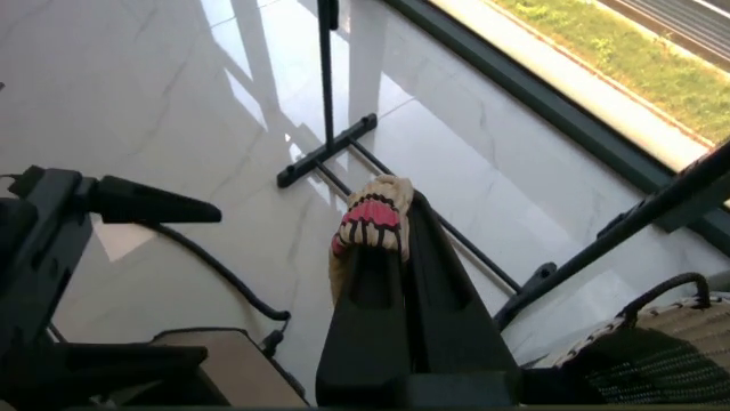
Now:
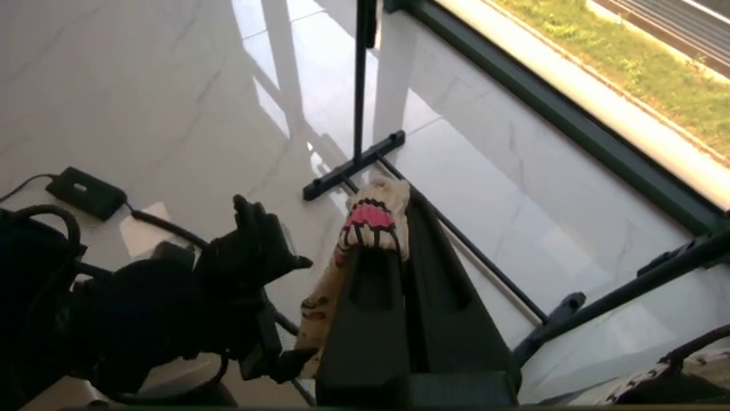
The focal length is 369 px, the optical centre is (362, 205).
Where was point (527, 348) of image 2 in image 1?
[503, 317]
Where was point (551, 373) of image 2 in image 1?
[527, 340]
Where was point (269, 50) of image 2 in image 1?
[239, 38]
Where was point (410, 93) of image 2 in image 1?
[382, 76]
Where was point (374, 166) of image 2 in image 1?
[348, 150]
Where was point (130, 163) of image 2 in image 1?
[99, 158]
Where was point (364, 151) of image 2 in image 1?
[336, 135]
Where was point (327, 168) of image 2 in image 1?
[302, 155]
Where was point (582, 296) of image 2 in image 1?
[553, 265]
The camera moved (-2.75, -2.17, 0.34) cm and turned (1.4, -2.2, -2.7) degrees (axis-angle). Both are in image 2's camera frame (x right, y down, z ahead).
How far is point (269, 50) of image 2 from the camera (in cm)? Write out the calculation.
Match in image 1: (239, 38)
Lens distortion: small
Corrected for the turn = (239, 38) rotated by (-1.4, 2.2, 2.7) degrees = (263, 45)
Shift in x = 263 - 269 = -6 px, too small to triangulate
Estimated depth ≈ 139.9 cm
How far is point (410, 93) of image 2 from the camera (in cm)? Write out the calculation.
Match in image 1: (382, 76)
Lens distortion: small
Corrected for the turn = (382, 76) rotated by (-1.4, 2.2, 2.7) degrees = (402, 87)
Shift in x = 402 - 410 = -8 px, too small to triangulate
Estimated depth ≈ 125.6 cm
